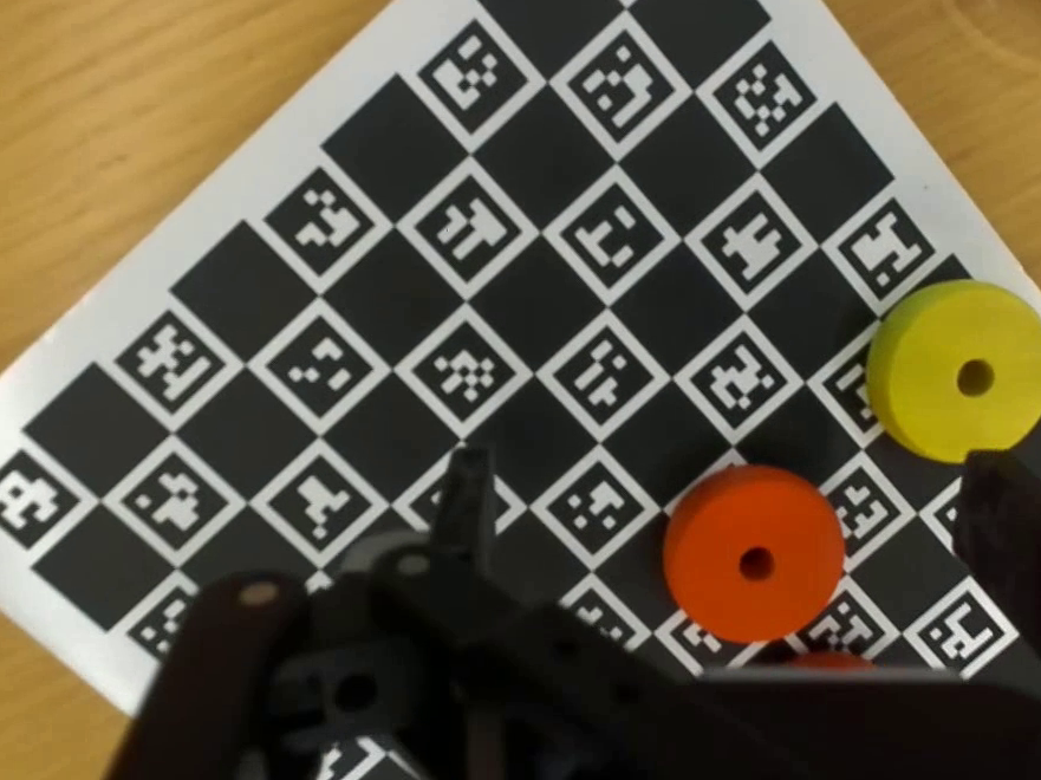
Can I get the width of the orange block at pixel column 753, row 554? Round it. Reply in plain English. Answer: The orange block at pixel column 753, row 554 measures 4 centimeters across.
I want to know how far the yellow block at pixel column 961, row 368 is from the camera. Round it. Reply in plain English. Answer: By my estimate, the yellow block at pixel column 961, row 368 is 18 centimeters from the camera.
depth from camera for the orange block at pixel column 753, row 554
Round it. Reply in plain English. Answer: The orange block at pixel column 753, row 554 is at a depth of 18 centimeters.
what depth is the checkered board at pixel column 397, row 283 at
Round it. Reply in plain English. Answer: The checkered board at pixel column 397, row 283 lies at roughly 17 centimeters from the camera.
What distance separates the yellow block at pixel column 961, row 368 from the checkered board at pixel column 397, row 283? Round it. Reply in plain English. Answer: The checkered board at pixel column 397, row 283 lies at a distance from the yellow block at pixel column 961, row 368 of about 12 centimeters.
